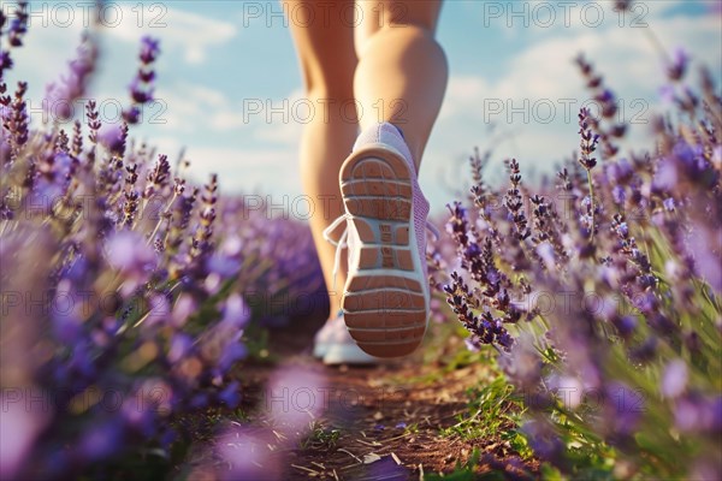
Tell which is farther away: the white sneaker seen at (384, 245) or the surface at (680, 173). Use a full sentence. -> Comparing the white sneaker seen at (384, 245) with the surface at (680, 173), the object at greater depth is the white sneaker seen at (384, 245).
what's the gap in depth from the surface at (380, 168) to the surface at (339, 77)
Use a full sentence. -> Along the optical axis, the surface at (339, 77) is offset behind the surface at (380, 168) by 0.42 m.
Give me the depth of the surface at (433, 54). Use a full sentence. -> Looking through the camera, the surface at (433, 54) is about 1.40 m away.
